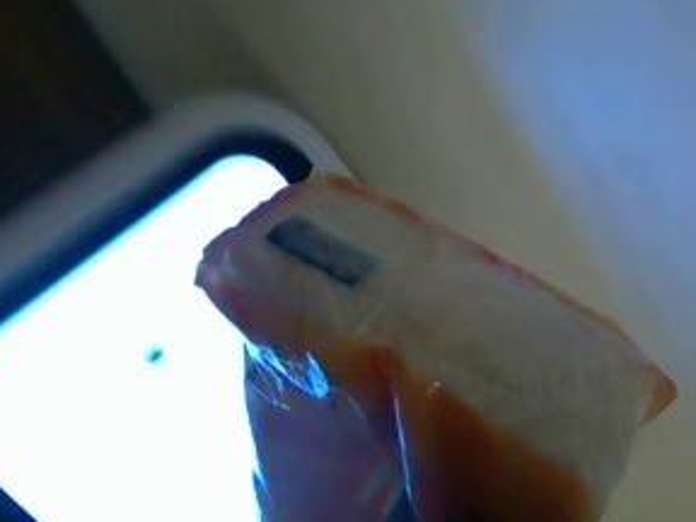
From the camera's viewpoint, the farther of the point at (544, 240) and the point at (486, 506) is the point at (544, 240).
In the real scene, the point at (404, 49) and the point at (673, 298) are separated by 96 millimetres, point to point.
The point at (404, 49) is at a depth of 199 millimetres.
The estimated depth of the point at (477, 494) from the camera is 73 millimetres.
